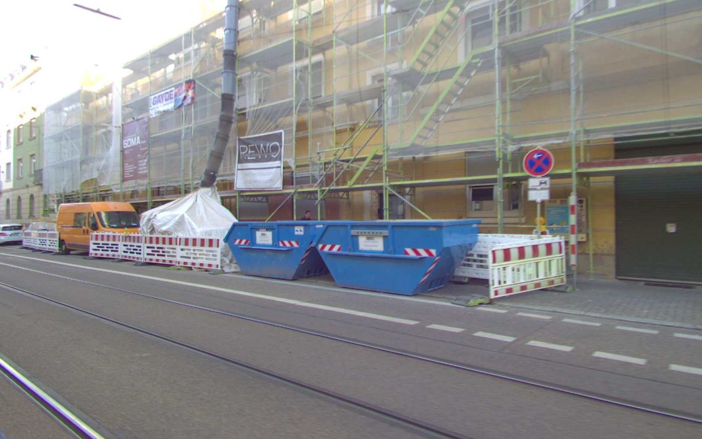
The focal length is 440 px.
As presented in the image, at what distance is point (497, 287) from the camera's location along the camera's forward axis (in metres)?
9.86

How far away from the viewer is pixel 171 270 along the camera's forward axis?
1377cm

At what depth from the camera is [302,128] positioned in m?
16.7

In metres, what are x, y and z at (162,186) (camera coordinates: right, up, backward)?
(-8.71, 1.47, -19.72)

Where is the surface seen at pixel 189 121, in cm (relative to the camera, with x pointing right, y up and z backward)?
(-819, 481, -2163)

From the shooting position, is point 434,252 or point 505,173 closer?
point 434,252

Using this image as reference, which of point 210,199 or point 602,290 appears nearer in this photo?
point 602,290

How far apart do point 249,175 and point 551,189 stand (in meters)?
10.2

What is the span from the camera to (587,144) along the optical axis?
971 cm

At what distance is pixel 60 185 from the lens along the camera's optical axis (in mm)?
28037

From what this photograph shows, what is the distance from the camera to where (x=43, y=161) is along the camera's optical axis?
117 ft

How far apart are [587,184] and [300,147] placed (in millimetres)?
9728

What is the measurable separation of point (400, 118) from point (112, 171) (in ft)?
72.8

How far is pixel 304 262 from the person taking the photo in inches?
440

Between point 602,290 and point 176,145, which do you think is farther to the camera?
point 176,145

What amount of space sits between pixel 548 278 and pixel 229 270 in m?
8.83

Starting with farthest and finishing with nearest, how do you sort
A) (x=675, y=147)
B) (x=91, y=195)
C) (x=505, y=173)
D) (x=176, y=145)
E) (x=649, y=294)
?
(x=91, y=195), (x=176, y=145), (x=505, y=173), (x=675, y=147), (x=649, y=294)

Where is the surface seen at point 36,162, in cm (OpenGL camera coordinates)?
(-2765, 486, -3701)

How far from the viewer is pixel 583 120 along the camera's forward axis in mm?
10842

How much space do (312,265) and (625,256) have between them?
7460 millimetres

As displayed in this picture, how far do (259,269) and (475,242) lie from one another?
582cm

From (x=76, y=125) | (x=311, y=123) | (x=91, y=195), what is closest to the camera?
(x=311, y=123)

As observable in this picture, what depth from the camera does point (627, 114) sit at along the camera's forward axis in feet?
33.7
